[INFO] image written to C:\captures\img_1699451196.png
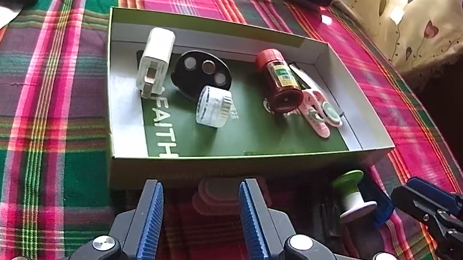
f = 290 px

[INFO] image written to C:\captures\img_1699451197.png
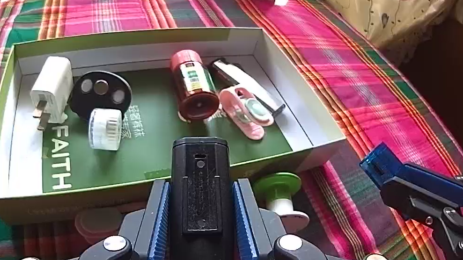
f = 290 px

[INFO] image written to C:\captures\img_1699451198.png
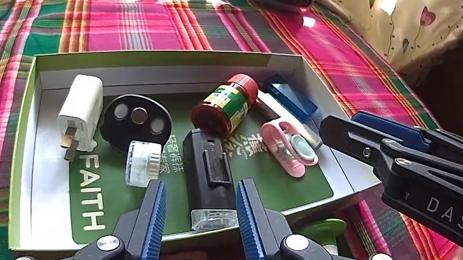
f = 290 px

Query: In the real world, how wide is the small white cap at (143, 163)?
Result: 0.8 inches
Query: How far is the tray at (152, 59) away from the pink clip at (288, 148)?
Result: 4.9 inches
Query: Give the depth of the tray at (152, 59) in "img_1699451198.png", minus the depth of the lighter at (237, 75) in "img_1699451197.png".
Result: -1.4 inches
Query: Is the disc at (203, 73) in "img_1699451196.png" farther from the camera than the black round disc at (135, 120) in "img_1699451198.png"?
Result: Yes
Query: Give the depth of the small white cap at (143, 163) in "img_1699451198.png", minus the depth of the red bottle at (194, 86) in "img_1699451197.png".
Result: -2.0 inches
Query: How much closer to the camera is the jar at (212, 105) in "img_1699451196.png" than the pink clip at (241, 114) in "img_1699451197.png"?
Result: 1.5 inches
